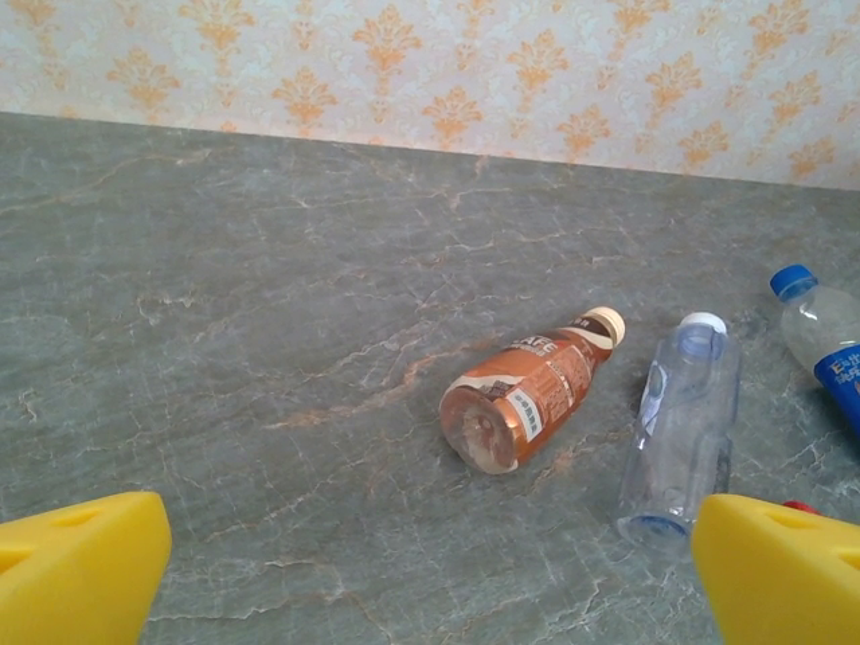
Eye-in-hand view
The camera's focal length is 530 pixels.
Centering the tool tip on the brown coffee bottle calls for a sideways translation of 2.1 in right.
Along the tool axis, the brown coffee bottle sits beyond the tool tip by 6.7 in.
